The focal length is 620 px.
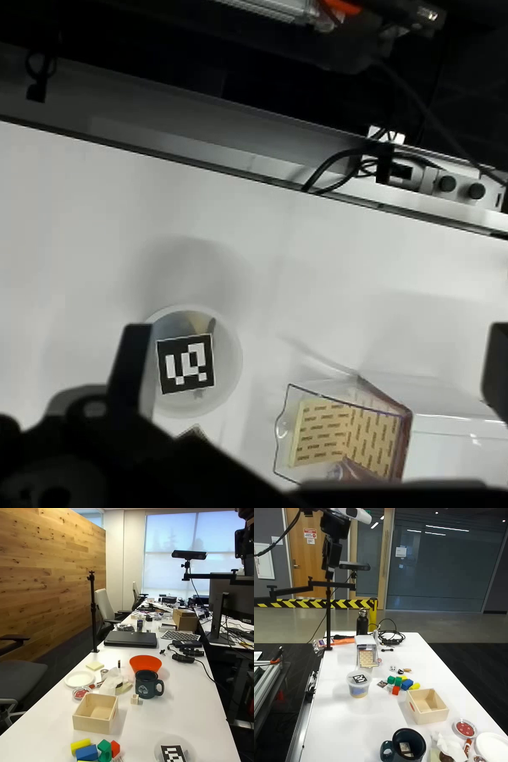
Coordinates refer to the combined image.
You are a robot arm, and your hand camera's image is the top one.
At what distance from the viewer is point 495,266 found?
79.2 cm

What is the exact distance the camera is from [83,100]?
723 mm

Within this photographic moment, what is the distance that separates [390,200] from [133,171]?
13.86 inches

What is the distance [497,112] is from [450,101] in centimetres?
13.6

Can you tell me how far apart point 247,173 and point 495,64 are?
1.184 m

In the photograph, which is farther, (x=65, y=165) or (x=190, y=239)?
(x=190, y=239)

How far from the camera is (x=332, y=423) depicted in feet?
2.358

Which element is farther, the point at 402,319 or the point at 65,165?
the point at 402,319

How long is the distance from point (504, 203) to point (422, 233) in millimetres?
348

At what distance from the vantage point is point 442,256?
0.769m

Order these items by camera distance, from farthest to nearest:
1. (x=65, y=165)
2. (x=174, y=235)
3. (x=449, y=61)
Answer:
(x=449, y=61)
(x=174, y=235)
(x=65, y=165)

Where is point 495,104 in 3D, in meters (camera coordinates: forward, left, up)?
(1.671, -0.621, 0.387)

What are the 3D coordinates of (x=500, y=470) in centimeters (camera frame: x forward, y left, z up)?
(66.0, -25.3, -22.4)

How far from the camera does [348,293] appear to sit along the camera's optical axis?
29.16 inches

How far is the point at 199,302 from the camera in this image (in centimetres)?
69.1

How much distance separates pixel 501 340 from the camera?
155 millimetres

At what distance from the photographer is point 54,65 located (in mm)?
708

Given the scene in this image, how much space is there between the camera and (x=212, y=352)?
2.052 feet

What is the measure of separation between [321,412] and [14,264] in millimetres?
376

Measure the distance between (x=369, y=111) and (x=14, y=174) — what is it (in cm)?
99.0

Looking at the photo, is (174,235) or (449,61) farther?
(449,61)

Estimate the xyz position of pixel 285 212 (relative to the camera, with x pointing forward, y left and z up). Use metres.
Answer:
(0.706, -0.035, 0.047)

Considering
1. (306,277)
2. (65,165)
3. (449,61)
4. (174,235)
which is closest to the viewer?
(65,165)
